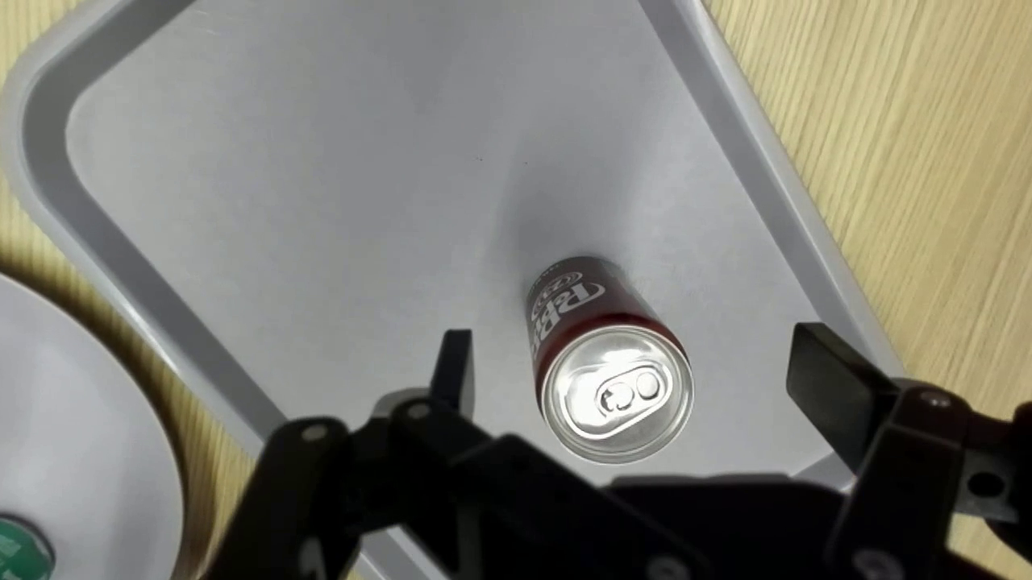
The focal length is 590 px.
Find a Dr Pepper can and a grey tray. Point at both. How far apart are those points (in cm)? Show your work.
Dr Pepper can: pixel (610, 359), depth ≈ 20.4 cm
Grey tray: pixel (323, 201), depth ≈ 29.0 cm
Offset in the image plane ≈ 14.4 cm
Depth offset = 29.0 − 20.4 = 8.6 cm
Straight-line distance = √(offset in the image plane² + depth offset²) = √(14.4² + 8.6²) = 16.8 cm
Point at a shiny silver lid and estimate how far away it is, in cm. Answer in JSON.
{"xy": [617, 395], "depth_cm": 20.6}
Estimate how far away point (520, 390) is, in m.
0.320
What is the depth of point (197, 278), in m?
0.296
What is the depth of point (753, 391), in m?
0.324
